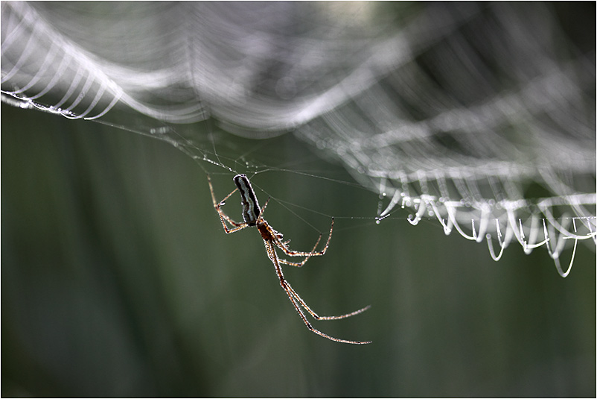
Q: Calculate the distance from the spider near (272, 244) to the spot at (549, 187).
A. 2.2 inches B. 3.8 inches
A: A
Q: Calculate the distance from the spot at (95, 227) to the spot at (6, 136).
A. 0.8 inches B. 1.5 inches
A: A
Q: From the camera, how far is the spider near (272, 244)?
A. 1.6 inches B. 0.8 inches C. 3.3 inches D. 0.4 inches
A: C
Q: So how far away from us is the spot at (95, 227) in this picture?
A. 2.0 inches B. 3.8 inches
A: B
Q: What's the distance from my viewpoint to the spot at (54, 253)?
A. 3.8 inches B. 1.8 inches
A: A
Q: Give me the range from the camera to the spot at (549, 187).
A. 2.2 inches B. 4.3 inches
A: B
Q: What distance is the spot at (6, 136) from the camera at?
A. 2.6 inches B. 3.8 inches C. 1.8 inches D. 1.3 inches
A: B
